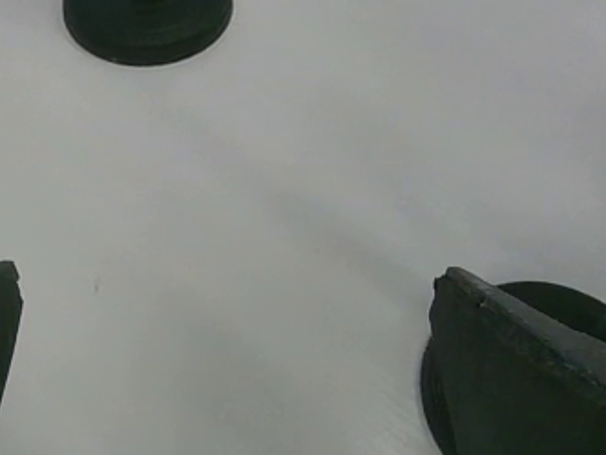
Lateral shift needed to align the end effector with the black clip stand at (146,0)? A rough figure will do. 0.05 m left
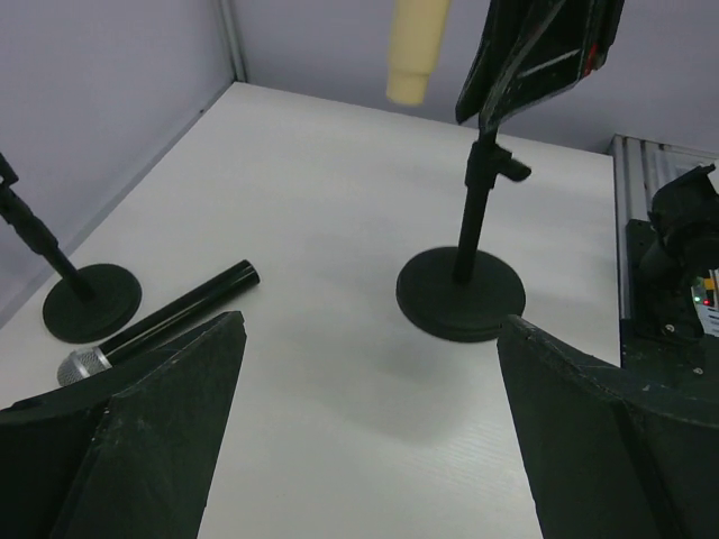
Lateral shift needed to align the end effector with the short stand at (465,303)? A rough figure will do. 0.09 m right
